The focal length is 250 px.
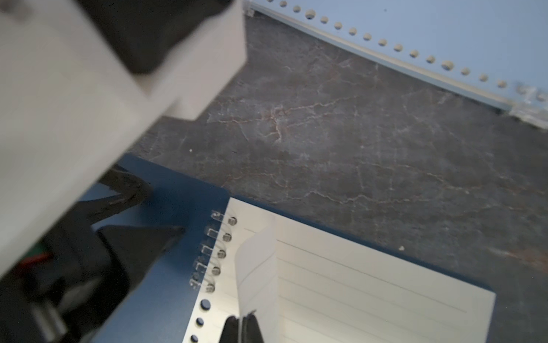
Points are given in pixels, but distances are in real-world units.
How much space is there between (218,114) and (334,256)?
109mm

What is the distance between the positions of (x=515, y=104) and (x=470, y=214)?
61 millimetres

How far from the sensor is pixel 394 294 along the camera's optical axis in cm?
14.2

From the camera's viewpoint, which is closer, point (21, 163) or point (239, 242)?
point (21, 163)

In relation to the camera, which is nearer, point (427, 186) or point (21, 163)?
point (21, 163)

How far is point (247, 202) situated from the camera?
6.00 inches

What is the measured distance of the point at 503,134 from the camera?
0.526ft

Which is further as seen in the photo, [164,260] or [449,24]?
[449,24]

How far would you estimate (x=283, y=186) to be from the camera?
6.08 inches

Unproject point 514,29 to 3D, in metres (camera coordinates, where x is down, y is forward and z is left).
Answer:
(-0.075, 0.168, -0.135)

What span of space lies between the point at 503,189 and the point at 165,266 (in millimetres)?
198

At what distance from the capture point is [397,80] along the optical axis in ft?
0.55

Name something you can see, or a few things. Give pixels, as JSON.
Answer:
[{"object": "curled top page", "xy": [257, 268]}]

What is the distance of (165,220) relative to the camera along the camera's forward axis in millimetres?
149

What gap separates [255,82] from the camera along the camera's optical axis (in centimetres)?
16.8

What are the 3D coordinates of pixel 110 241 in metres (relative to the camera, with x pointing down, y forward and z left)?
(0.020, 0.070, 0.051)

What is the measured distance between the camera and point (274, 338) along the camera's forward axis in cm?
13.4

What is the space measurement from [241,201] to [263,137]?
4.1cm
